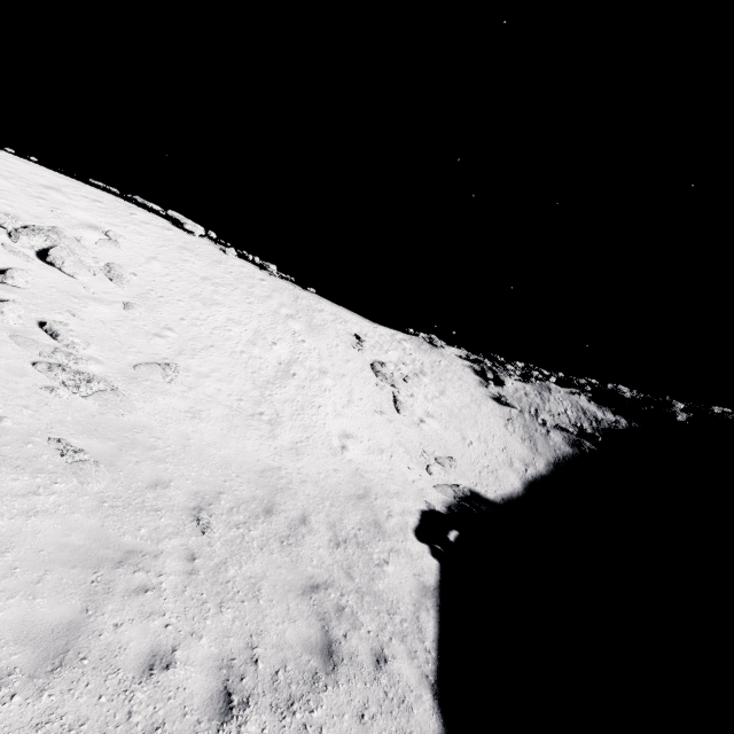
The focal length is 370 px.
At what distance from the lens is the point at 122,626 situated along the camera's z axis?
205 inches

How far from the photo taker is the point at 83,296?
45.9 feet

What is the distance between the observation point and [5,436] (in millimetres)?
7199

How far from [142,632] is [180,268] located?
20.3 meters

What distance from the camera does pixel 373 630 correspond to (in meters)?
7.91

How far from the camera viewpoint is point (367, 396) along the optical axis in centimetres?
2411

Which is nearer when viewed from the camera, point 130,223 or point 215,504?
point 215,504

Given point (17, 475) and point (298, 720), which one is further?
point (17, 475)

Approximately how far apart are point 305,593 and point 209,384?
959cm

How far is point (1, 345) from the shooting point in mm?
9391

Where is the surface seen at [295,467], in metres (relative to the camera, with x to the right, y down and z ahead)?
(-2.61, 3.65, 13.36)

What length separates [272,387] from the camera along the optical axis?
18312 mm

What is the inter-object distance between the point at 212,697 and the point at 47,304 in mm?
13024

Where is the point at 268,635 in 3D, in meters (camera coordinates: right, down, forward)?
(-1.72, 4.72, 6.44)

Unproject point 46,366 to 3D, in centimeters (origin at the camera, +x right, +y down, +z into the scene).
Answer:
(-839, -2, 960)

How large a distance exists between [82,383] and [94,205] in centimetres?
1657

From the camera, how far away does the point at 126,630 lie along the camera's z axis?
5.20 meters

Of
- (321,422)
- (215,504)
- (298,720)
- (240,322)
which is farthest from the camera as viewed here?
(240,322)

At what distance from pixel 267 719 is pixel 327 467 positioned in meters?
9.65

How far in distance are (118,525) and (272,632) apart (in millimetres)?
3519

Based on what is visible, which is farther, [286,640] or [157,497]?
[157,497]

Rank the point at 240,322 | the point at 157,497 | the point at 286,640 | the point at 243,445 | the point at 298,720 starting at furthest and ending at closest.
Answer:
the point at 240,322
the point at 243,445
the point at 157,497
the point at 286,640
the point at 298,720

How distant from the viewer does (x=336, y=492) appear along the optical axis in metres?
13.3
